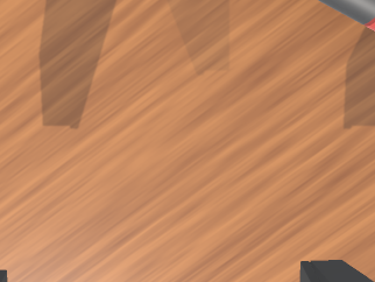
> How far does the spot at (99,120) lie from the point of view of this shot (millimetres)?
159
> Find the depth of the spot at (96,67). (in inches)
6.1
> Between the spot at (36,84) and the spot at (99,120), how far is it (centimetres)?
1.8
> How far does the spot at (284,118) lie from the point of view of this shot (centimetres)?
16.1
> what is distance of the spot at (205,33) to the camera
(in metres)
0.154
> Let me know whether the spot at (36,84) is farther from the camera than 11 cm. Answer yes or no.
Yes.
